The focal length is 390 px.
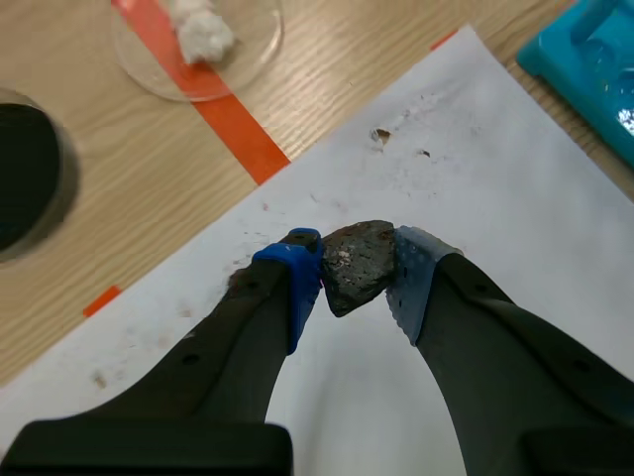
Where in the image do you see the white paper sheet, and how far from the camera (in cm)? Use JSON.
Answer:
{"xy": [515, 189], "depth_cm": 18.5}

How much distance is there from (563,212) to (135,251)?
0.668 ft

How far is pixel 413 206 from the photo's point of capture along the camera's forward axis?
0.607 ft

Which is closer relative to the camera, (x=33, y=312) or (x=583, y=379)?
(x=583, y=379)

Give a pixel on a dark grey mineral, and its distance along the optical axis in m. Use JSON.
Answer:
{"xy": [359, 266], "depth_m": 0.130}

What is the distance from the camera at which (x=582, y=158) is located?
187 millimetres

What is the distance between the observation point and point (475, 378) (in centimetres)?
9.4

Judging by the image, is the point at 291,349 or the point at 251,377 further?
the point at 291,349

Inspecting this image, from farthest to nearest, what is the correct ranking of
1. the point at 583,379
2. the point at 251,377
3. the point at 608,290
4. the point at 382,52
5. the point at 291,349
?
the point at 382,52, the point at 608,290, the point at 291,349, the point at 251,377, the point at 583,379

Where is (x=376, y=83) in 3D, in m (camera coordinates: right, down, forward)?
(0.029, -0.082, 0.198)

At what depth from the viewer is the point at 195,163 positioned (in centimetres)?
19.2

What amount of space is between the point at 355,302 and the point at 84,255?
0.446 feet

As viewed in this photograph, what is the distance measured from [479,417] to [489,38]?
0.626 ft

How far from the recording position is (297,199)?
187 millimetres

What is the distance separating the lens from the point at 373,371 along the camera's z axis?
172 mm

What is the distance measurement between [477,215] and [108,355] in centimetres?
18.2

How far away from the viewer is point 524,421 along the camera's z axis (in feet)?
0.249

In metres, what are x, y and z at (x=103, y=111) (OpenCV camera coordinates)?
(-0.112, -0.069, 0.199)

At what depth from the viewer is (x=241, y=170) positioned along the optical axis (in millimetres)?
191
